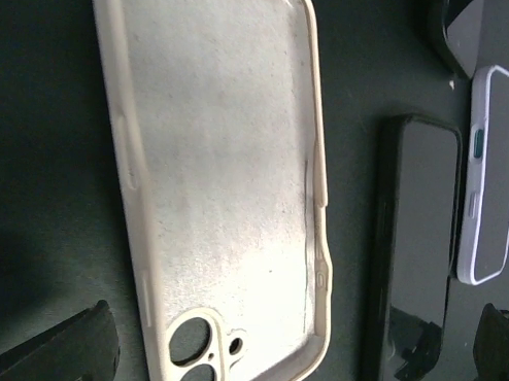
- What's the along-axis gap between the gripper tips and the phone case at (x=208, y=39)? Use cm.
= 6.1
- sideways move needed to align with the phone case at (x=208, y=39)? Use cm. Use signs: + is right.
= -2.8
- Along the tool's up/down axis, how far is the phone case at (x=208, y=39) from the gripper's pointing line? Use cm. Positive means down.
= -6.0
